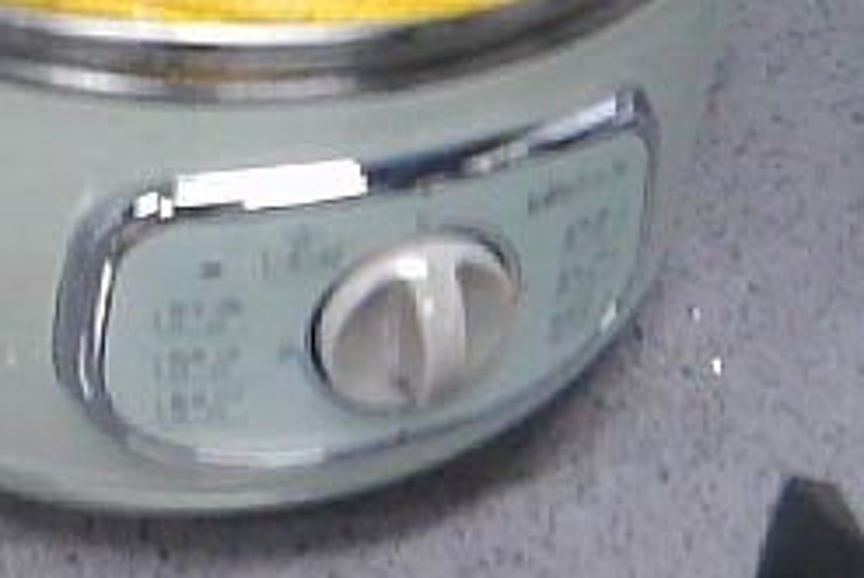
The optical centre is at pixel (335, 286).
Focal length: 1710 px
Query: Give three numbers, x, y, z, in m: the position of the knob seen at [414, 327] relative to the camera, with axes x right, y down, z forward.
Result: [0.014, 0.007, 0.303]
